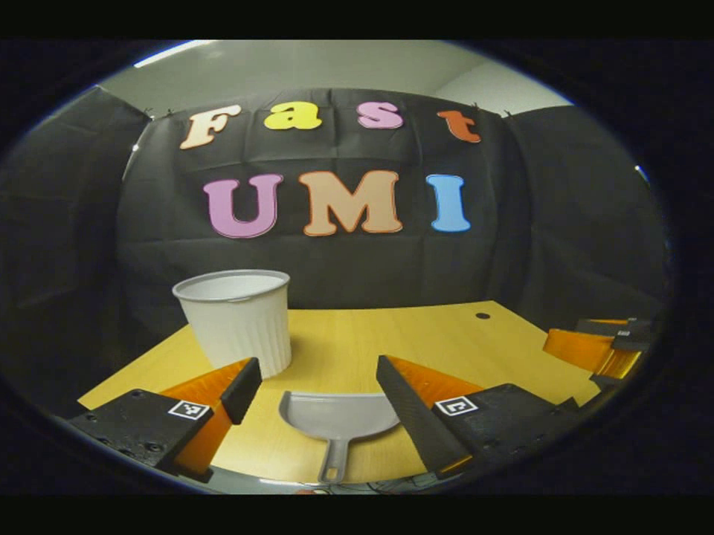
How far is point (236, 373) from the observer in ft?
0.335

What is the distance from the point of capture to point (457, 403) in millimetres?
71

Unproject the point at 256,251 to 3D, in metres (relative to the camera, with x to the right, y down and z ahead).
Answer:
(-0.291, -0.054, 0.642)

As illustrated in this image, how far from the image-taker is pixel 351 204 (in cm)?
66.4

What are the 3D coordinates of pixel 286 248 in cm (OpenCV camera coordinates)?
(-20.2, -6.3, 65.5)

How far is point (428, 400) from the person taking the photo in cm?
8.4

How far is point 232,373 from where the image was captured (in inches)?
4.00

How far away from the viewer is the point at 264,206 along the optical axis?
0.619 metres

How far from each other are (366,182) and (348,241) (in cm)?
21.2

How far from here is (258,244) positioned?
0.643 meters

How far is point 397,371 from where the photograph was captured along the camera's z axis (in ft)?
0.389

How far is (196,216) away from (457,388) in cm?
78.1
